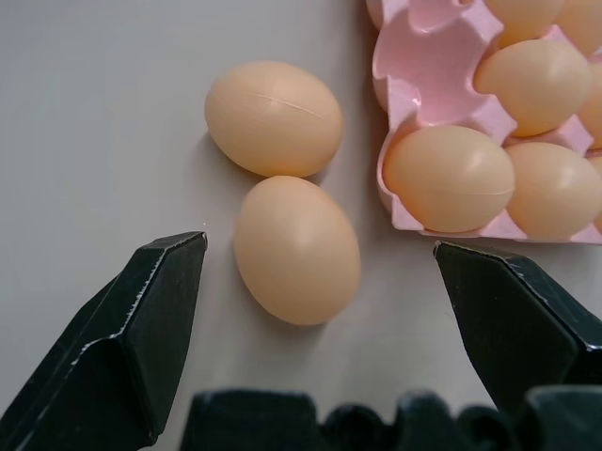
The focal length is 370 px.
**Question:** Quick check: width of the egg @ (295,240)?
**Answer:** Around 4.5 centimetres.

**Question:** Can you tell how far the egg @ (295,240) is from the camera?
**Answer:** Around 10.4 centimetres.

